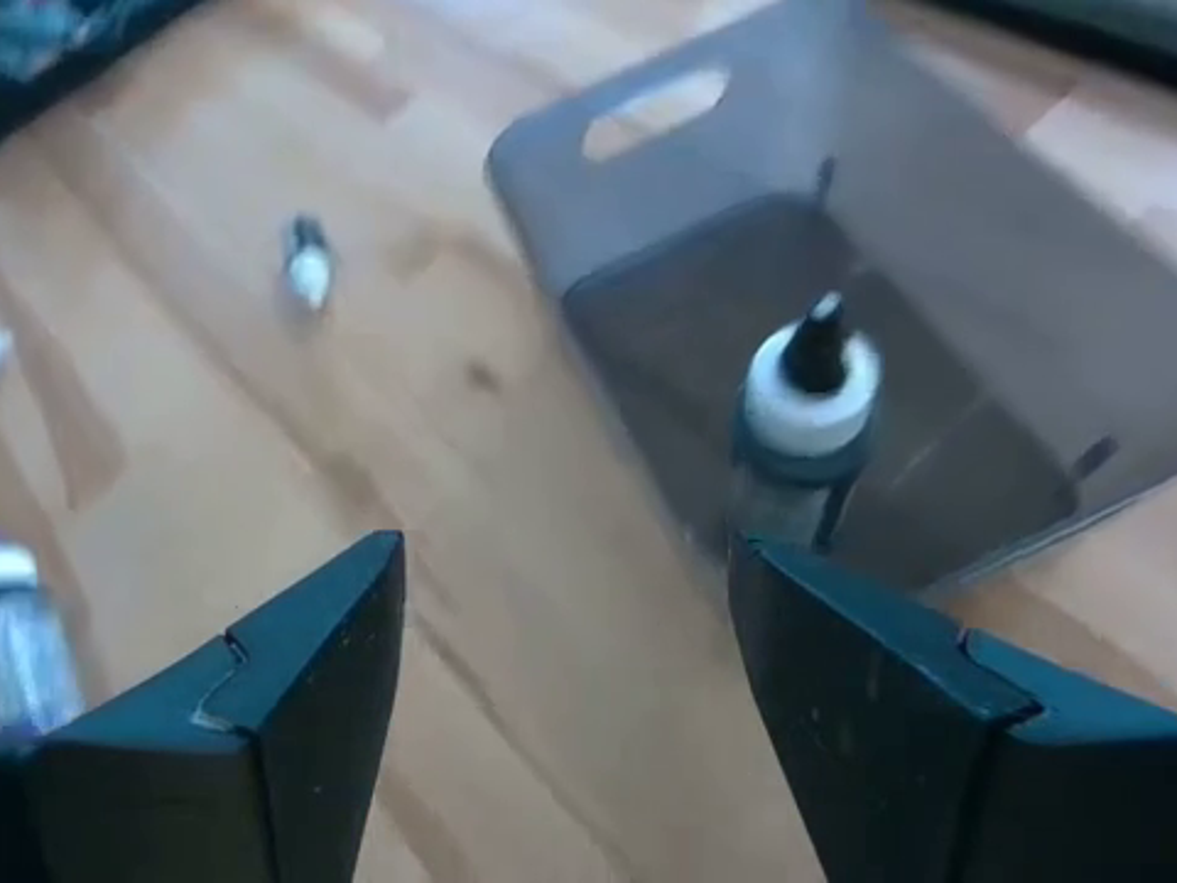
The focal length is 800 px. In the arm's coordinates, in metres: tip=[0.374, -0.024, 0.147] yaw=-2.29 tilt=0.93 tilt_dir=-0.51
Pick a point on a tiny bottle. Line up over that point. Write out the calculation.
Tiny bottle: at (18, 695)
Where the gripper would land: (687, 760)
Gap right in the image ≈ -0.212 m
Gap up in the image ≈ 0.022 m
Image right, in the arm's axes = (cos(yaw), sin(yaw)) = (cos(-2.29), sin(-2.29)) = (-0.659, -0.752)
Image up, in the arm's axes = (-sin(yaw), cos(yaw)) = (0.752, -0.659)
Move = gap right * image right + gap up * image up = -0.212 * (-0.659, -0.752) + 0.022 * (0.752, -0.659) = (0.156, 0.145) m
New position = tip + move = (0.374, -0.024) + (0.156, 0.145) = (0.530, 0.121) m
Length of the move = sqrt(0.156^2 + 0.145^2) = 0.213 m
Already lined up (within 0.02 m)? 0.213 >= 0.02, so no
